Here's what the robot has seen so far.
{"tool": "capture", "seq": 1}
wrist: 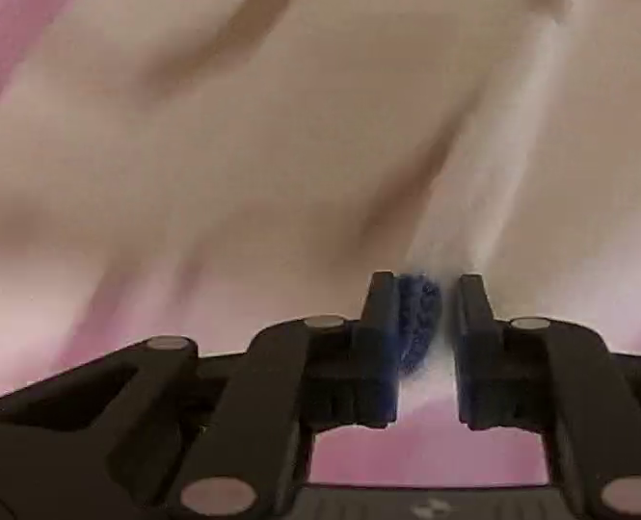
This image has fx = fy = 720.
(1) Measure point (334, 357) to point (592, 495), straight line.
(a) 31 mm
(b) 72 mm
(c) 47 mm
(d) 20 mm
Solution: c
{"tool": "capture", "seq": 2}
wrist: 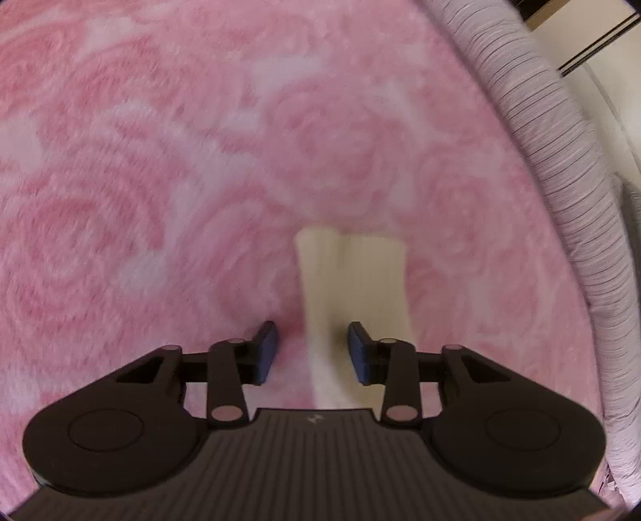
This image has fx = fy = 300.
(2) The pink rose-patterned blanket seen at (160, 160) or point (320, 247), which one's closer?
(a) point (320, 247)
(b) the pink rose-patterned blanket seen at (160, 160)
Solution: b
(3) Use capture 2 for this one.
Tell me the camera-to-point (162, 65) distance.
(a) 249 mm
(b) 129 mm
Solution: b
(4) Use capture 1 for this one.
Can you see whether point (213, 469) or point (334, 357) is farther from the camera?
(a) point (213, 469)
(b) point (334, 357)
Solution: b
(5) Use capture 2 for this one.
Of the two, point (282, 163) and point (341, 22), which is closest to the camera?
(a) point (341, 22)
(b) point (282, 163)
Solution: b
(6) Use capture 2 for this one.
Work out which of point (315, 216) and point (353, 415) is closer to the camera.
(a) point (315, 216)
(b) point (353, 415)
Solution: b
